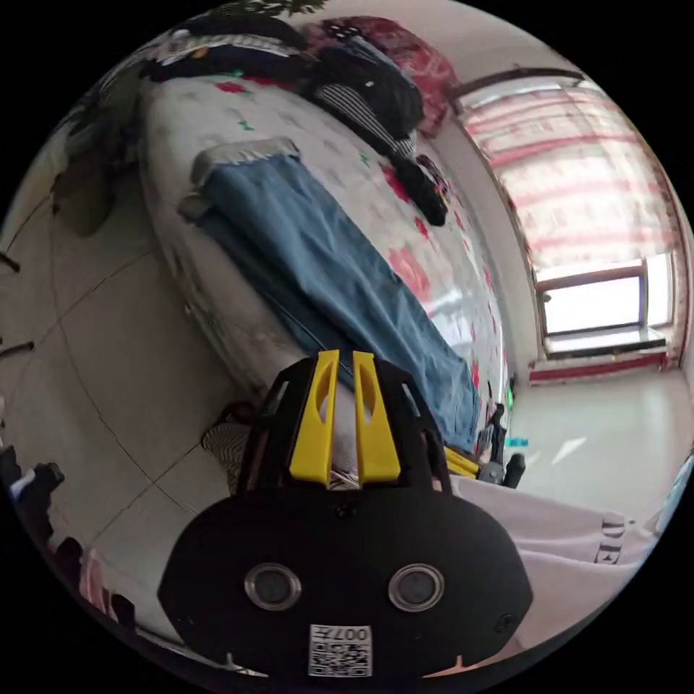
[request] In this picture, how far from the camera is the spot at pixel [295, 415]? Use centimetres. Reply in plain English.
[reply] The spot at pixel [295, 415] sits 7.9 centimetres from the camera.
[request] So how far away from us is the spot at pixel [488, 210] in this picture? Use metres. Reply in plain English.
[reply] In this image, the depth of the spot at pixel [488, 210] is roughly 1.407 metres.
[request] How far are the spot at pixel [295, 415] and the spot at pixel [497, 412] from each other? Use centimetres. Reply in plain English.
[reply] The distance separating the spot at pixel [295, 415] and the spot at pixel [497, 412] is roughly 134.2 centimetres.
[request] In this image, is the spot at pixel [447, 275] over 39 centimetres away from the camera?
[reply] Yes
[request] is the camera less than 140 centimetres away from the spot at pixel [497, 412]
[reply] Yes
